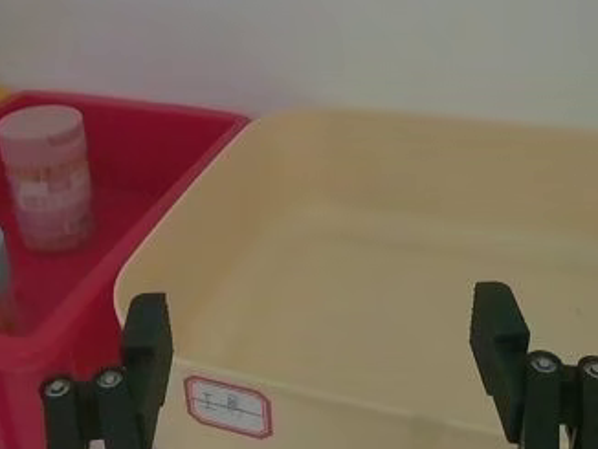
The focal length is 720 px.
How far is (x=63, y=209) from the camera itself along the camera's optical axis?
432mm

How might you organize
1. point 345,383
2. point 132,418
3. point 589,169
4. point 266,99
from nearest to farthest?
point 132,418
point 345,383
point 589,169
point 266,99

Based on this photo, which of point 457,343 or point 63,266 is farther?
point 63,266

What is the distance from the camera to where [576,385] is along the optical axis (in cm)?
15.0

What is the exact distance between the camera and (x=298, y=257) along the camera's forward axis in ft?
1.49

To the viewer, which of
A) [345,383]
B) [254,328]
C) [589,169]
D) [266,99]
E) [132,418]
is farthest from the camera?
[266,99]

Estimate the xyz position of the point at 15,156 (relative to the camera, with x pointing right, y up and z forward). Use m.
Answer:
(-0.163, 0.039, 0.410)

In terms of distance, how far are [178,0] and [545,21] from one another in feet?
0.75

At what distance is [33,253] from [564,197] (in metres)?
0.33

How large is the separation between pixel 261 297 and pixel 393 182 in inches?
4.64

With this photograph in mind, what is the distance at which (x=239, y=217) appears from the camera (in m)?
0.44

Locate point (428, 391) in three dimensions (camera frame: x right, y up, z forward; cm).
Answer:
(6.3, -8.1, 36.4)

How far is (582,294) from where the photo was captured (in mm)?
421

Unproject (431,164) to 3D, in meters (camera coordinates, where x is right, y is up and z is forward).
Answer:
(0.085, 0.039, 0.458)

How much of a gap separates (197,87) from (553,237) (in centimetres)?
25.2

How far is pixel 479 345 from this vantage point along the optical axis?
168 mm

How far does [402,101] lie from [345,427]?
280 mm

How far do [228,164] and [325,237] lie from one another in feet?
0.30

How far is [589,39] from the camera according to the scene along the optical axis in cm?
40.6

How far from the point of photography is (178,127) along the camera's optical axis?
0.47 m

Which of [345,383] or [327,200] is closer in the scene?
[345,383]

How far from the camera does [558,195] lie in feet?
1.46

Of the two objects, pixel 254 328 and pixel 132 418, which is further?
pixel 254 328
